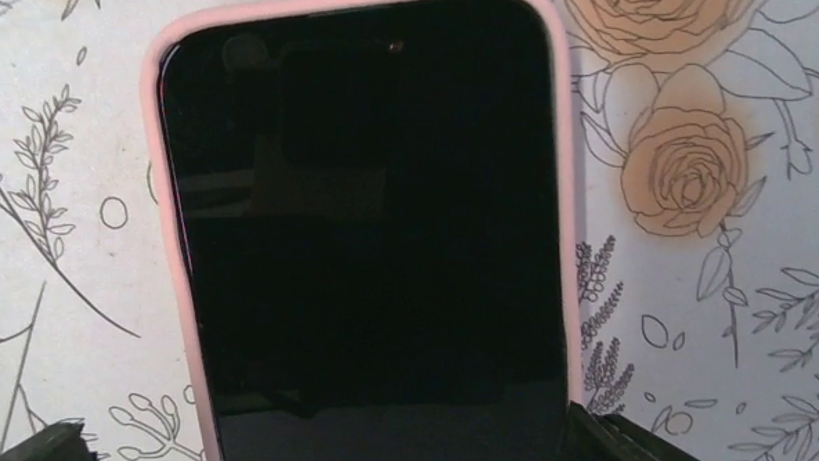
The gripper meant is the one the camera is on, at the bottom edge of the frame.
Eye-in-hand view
Question: Is the pink phone case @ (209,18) positioned to the left or right of the gripper in this frame?
Answer: Left.

Question: Along the approach direction, how far must the gripper still advance to reach the pink phone case? Answer in cm.
Answer: About 4.6 cm.

